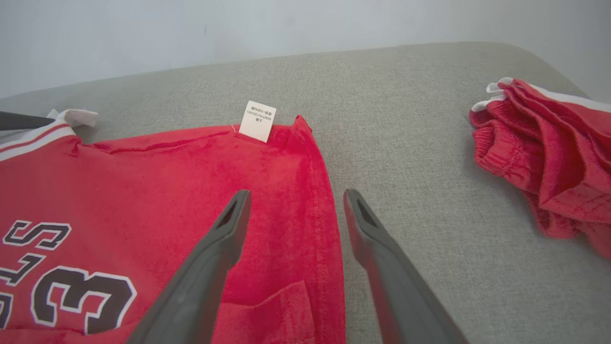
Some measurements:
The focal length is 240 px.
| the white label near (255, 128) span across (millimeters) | 25 |
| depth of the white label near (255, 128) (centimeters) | 20.0 |
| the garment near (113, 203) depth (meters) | 0.189 |
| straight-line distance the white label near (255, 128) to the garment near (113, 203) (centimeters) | 13.2 |
